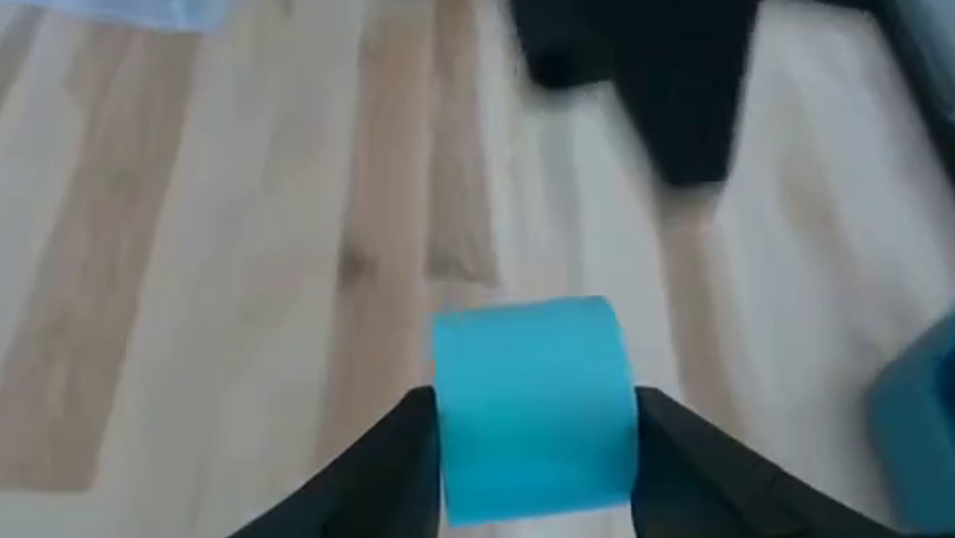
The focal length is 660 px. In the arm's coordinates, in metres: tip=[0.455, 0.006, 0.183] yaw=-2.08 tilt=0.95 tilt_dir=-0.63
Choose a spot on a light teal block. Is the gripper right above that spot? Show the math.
Light teal block: pixel (534, 410)
Spot straight below the gripper: (527, 418)
Error right in the image ≈ -0.001 m
Error up in the image ≈ -0.004 m
Image right, in the arm's axes = (cos(yaw), sin(yaw)) = (cos(-2.08), sin(-2.08)) = (-0.487, -0.873)
Image up, in the arm's axes = (-sin(yaw), cos(yaw)) = (0.873, -0.487)
Move = error right × image right + error up × image up = -0.001 × (-0.487, -0.873) + (-0.004) × (0.873, -0.487) = (-0.003, 0.003) m
Target = tip + move = (0.455, 0.006) + (-0.003, 0.003) = (0.452, 0.009) m
Distance to move = √((-0.003)² + 0.003²) = 0.004 m
Lined up (within 0.02 m)? 0.004 < 0.02, so yes
